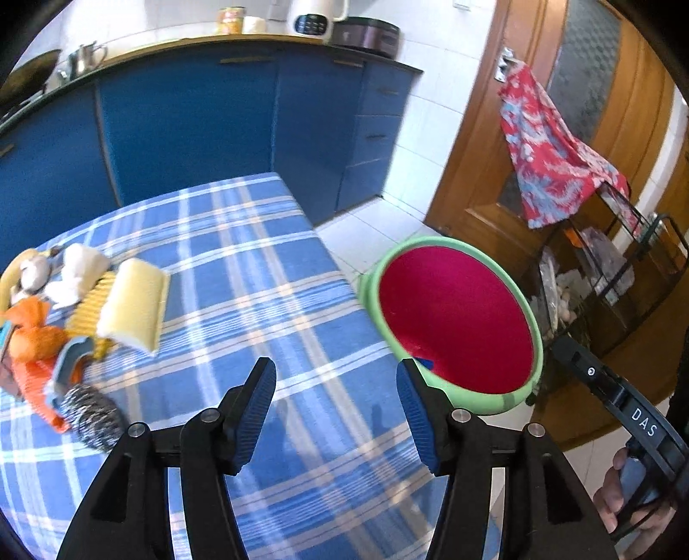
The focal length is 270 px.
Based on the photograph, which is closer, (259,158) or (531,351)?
(531,351)

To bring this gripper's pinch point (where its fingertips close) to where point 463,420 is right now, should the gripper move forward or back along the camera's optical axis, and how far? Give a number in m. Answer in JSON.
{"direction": "back", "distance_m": 0.060}

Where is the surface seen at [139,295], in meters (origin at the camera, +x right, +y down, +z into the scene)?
(-0.164, 0.002, 0.174)

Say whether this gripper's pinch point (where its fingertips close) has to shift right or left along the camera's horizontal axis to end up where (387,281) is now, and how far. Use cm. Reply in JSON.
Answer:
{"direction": "right", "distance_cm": 6.5}

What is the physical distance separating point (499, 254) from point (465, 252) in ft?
3.27

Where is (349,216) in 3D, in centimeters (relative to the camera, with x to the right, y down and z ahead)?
(5.4, -38.8, 128.5)

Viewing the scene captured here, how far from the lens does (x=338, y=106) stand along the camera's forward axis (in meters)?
0.77

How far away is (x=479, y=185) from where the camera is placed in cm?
102.5

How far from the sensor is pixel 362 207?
1357 mm

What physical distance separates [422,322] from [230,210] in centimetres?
36.0

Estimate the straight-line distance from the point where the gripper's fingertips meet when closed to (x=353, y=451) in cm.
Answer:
7.8

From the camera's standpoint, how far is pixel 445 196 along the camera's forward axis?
1.18 m

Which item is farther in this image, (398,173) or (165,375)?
(398,173)

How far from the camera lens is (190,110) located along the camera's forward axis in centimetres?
43.1

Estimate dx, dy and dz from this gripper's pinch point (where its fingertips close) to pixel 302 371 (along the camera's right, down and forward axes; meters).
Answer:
(-0.026, 0.023, 0.060)

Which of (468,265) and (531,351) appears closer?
(531,351)

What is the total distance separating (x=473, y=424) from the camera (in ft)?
0.22

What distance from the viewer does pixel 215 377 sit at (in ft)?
0.57

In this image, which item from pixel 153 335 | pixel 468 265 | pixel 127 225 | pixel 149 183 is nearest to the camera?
pixel 153 335

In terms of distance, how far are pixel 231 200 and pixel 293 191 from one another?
2.098 feet

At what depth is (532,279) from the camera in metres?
0.78

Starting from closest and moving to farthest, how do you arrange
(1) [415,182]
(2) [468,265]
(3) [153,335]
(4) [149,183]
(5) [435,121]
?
(3) [153,335]
(2) [468,265]
(4) [149,183]
(5) [435,121]
(1) [415,182]

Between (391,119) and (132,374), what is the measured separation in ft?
4.30

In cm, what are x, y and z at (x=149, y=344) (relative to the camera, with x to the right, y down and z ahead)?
(-15.0, 4.0, 16.9)

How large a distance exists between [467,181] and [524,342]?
1021 millimetres

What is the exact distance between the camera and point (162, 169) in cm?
47.9

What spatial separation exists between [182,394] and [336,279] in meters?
0.17
